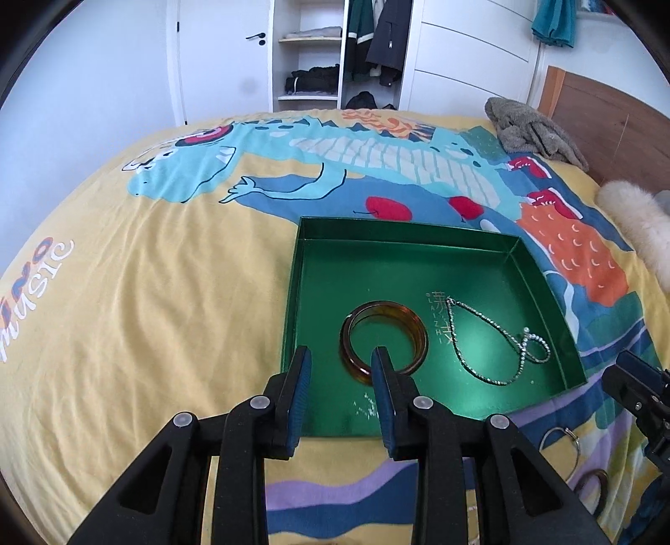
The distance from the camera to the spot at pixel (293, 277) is 0.23 m.
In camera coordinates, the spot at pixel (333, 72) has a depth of 1.09 m.
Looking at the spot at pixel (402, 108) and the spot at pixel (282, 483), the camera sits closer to the spot at pixel (282, 483).
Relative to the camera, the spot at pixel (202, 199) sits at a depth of 0.35 m.
